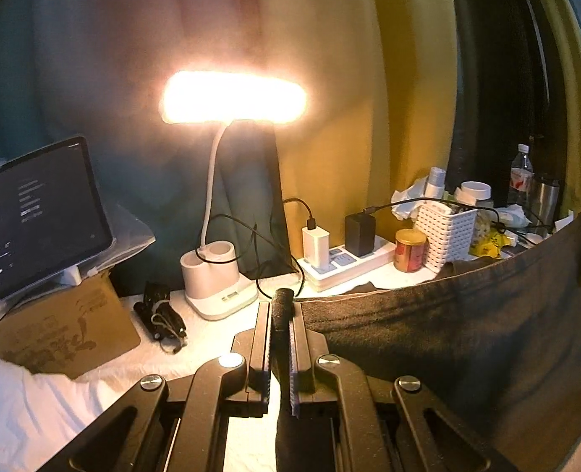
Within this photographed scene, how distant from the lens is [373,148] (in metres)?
0.408

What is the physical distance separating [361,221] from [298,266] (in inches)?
4.99

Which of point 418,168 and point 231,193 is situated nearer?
point 231,193

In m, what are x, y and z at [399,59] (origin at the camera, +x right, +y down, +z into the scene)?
(0.187, -0.300, 0.333)

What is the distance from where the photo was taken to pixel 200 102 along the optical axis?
0.583 feet

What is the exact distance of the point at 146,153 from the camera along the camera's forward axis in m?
0.285

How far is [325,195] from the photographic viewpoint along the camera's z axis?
406mm

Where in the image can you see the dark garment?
[470,337]

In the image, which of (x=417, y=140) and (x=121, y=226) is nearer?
(x=121, y=226)

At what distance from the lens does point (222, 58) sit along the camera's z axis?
25.5 cm

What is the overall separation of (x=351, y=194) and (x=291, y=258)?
14.7 cm

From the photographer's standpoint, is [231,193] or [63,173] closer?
[63,173]

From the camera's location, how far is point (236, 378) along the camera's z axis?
0.070 m

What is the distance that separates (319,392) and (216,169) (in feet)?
1.035

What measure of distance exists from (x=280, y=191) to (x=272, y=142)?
0.258 ft

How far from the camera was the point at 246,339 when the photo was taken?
9.2 cm

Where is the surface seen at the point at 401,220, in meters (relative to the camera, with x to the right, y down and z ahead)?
(0.212, -0.030, 0.460)

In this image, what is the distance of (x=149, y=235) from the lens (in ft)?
0.844
